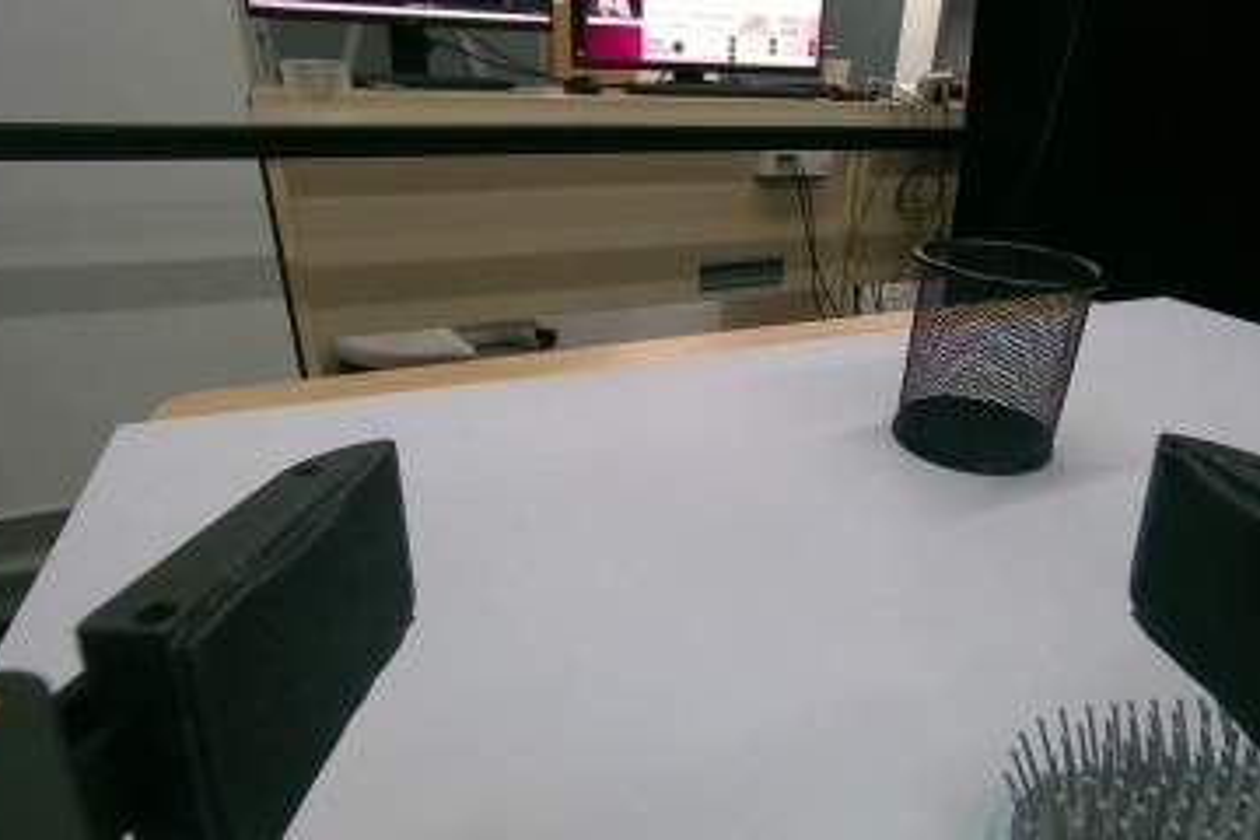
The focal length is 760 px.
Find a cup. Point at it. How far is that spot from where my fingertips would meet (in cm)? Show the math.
Where the fingertips would meet: at (756, 470), depth ~ 11.4 cm
Cup: at (1006, 292), depth ~ 33.4 cm
Forward = object depth - fingertip depth = 33.4 - 11.4 = 22.0 cm
Right of the fingertips ~ 12.9 cm
Down from the fingertips ~ -6.4 cm
Straight-line distance = sqrt(forward**2 + right**2 + down**2) = sqrt(22.0**2 + 12.9**2 + (-6.4)**2) = 26.3 cm
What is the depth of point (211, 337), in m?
1.293
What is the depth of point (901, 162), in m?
1.745
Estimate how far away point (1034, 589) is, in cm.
29.2
